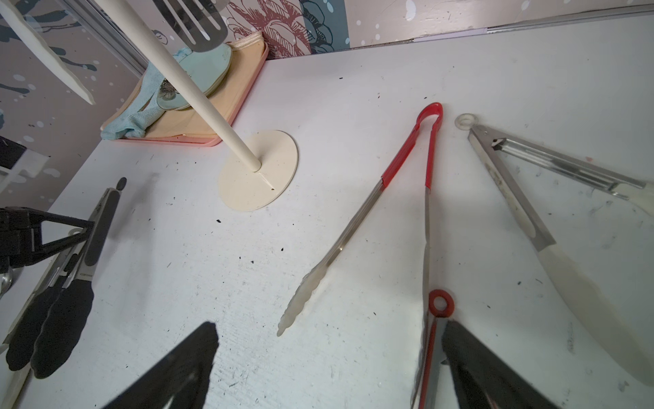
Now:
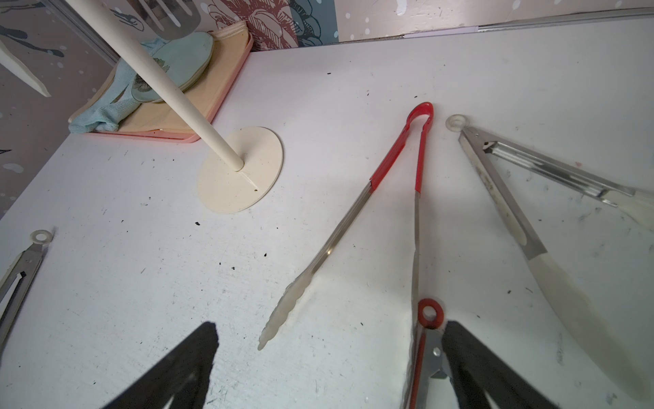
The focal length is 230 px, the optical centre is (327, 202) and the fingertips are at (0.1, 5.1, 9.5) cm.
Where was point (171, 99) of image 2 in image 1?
[197, 104]
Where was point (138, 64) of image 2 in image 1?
[169, 72]
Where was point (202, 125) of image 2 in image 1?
[223, 127]
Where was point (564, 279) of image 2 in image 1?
[574, 269]
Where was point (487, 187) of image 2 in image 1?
[496, 183]
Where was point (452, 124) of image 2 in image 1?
[462, 123]
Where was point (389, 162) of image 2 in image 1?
[400, 160]
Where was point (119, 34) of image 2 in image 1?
[154, 46]
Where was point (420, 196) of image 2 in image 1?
[430, 192]
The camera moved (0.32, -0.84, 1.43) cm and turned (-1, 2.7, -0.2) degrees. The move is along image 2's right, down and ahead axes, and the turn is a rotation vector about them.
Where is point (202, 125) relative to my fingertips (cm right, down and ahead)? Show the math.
In image 1: (223, 127)
Lens distortion: small
Without the rotation = (223, 127) rotated by (1, -2.7, 0.2) degrees = (209, 120)
Parallax in x = 209 - 202 = 7 px, too small to triangulate
Estimated depth ≈ 26.6 cm
Right of the camera ≈ -14.6 cm
Down from the camera ≈ -8.3 cm
Offset = (right, down, depth) - fingertips = (-14.6, -8.3, 26.6) - (0.1, 5.1, 9.5) = (-14.7, -13.4, 17.1) cm
Between the fingers? no
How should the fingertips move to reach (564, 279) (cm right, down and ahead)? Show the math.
In image 1: (574, 269)
Lens distortion: small, but non-square pixels can throw off triangulation
Estimated depth ≈ 17.0 cm
Right of the camera ≈ 17.6 cm
Down from the camera ≈ 5.4 cm
Offset = (right, down, depth) - fingertips = (17.6, 5.4, 17.0) - (0.1, 5.1, 9.5) = (17.5, 0.3, 7.5) cm
Between the fingers? no
